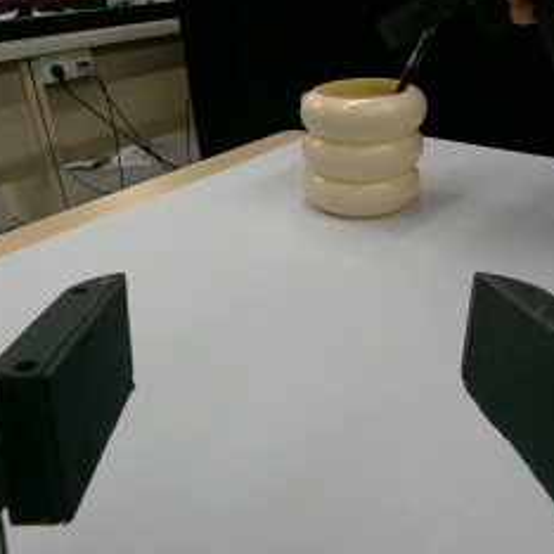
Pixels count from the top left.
The depth of the cup at (x=361, y=119) is 39.2 centimeters.
The width of the cup at (x=361, y=119) is 9.7 centimeters.
